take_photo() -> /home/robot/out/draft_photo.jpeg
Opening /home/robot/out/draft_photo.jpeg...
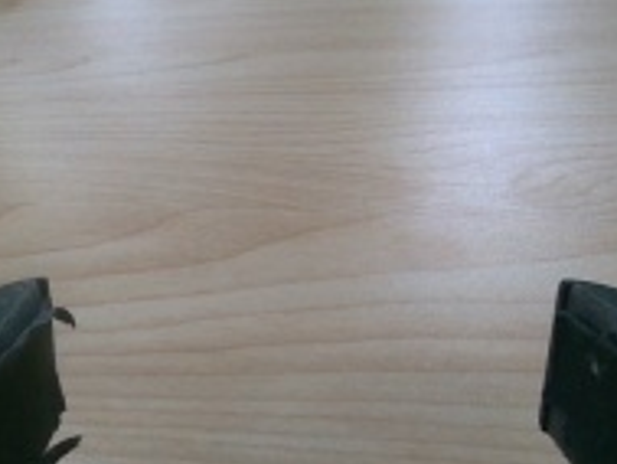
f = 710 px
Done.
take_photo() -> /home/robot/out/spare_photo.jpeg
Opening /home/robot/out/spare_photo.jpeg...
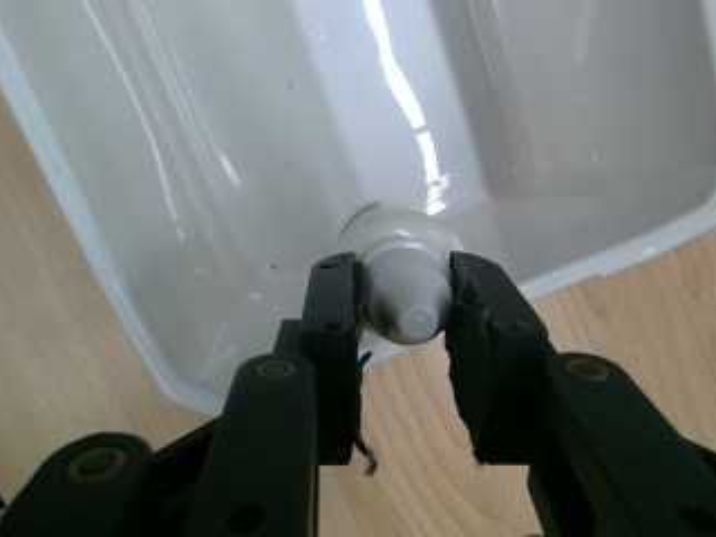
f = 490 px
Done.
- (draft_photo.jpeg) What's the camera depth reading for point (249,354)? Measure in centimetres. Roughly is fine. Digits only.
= 16
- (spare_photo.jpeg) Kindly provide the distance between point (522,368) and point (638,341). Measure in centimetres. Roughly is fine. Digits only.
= 25
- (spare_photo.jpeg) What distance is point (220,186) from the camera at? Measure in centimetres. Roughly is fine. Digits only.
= 24
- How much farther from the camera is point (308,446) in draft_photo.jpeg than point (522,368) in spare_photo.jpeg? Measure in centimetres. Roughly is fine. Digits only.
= 6
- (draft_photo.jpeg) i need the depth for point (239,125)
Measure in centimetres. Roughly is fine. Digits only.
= 24
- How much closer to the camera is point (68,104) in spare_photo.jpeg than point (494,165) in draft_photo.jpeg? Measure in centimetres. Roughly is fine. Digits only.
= 8
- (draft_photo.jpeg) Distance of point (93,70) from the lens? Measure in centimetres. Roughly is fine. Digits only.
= 28
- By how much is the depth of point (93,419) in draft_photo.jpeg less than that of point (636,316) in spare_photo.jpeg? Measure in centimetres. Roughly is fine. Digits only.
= 13
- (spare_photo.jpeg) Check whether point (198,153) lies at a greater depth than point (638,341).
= nope
